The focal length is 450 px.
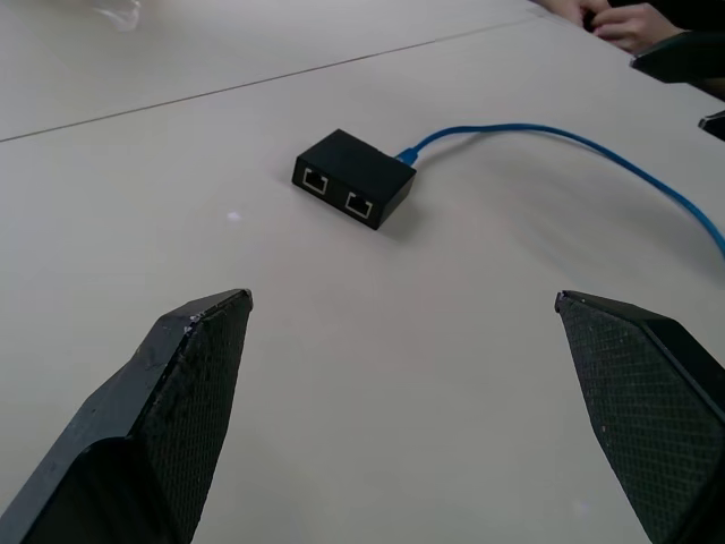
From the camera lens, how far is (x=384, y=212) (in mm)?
225

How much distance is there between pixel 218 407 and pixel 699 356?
0.077 metres

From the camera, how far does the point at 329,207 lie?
0.231 metres

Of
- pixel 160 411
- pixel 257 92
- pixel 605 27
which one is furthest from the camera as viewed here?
pixel 605 27

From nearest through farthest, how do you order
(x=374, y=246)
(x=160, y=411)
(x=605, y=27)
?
(x=160, y=411) → (x=374, y=246) → (x=605, y=27)

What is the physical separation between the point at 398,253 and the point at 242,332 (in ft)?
0.434

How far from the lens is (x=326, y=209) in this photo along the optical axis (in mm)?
230

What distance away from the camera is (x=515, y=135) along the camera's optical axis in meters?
0.341

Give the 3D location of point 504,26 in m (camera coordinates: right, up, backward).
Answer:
(0.167, 0.294, -0.528)

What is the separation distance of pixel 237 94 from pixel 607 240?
0.246 metres

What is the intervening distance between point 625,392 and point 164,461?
7.3 centimetres

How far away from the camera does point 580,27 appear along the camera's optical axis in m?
0.646

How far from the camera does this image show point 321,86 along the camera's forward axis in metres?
0.304

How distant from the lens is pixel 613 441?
79 millimetres

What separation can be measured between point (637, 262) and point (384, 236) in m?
0.164

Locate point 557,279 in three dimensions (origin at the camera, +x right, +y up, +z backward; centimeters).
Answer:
(10.4, -0.3, -24.1)

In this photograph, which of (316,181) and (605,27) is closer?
(316,181)

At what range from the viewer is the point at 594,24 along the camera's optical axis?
0.669m

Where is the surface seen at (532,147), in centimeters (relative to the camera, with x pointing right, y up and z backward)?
(12.6, 9.4, -33.4)

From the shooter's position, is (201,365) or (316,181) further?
(316,181)

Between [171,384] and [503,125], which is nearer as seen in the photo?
[171,384]

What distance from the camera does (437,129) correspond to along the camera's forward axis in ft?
1.018

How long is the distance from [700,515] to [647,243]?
27.5cm
